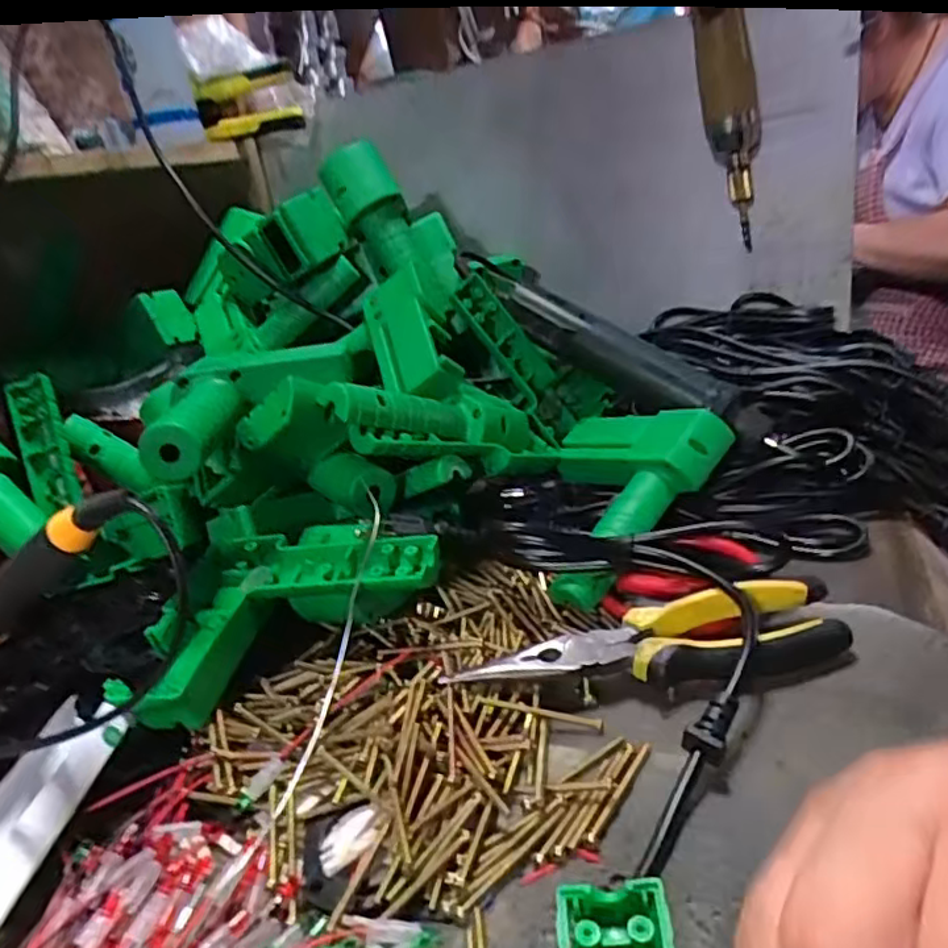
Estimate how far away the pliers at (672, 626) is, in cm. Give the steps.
Edges: (446, 677), (849, 648)
Actual size across the view ≈ 19.7 cm
Size in the image = √((849 - 446)² + (677 - 648)²) = 404 px
Focal length ≈ 730 px
Depth = focal length × actual size / size in the image = 730 × 19.7 / 404 = 35.6 cm
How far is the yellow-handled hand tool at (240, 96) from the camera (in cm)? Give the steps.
Edges: (197, 113), (295, 94)
Actual size across the view ≈ 9.2 cm
Size in the image = √((295 - 197)² + (113 - 94)²) = 100 px
Depth = focal length × actual size / size in the image = 730 × 9.2 / 100 = 67.2 cm
